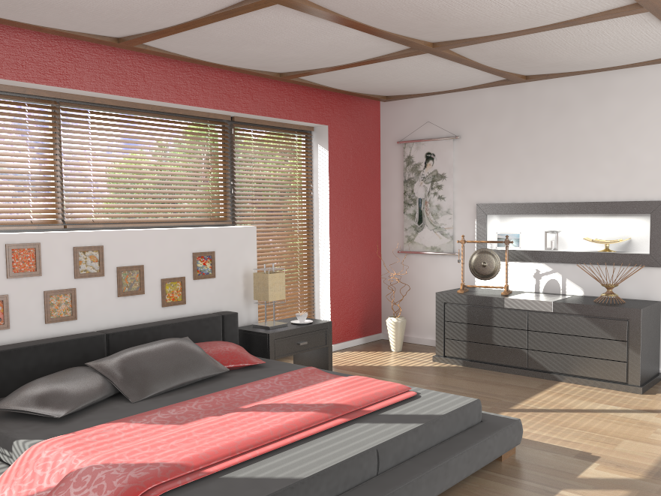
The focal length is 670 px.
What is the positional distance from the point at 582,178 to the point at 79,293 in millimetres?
3924

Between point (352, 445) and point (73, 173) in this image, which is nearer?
point (352, 445)

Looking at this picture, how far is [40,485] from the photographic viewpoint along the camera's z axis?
2.61m

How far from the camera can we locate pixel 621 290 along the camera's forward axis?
5.24 m

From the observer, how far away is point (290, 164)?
6.11m

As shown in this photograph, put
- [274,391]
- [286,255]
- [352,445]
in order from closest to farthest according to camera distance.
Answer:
[352,445] → [274,391] → [286,255]

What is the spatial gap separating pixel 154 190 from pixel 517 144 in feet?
10.1

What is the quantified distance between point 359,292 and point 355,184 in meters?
1.05

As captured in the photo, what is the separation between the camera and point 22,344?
12.6 ft

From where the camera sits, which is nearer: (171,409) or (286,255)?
(171,409)

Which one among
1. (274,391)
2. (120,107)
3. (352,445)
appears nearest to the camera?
(352,445)

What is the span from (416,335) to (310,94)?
253 centimetres

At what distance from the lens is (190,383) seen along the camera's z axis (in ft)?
12.6

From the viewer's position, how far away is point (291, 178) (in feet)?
19.8

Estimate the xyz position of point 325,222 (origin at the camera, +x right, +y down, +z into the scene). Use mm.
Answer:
(-48, -237, 6210)

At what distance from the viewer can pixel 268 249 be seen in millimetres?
5862

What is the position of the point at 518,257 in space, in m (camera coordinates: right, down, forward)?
(1.65, 0.08, 5.79)

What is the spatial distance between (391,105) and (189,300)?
299 centimetres

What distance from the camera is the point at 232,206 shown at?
5.57 metres

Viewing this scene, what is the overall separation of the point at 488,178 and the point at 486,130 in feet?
1.43

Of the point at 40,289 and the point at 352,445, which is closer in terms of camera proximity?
the point at 352,445

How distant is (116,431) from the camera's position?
9.81ft

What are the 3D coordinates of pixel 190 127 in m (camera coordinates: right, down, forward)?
(-1.08, -0.93, 5.20)
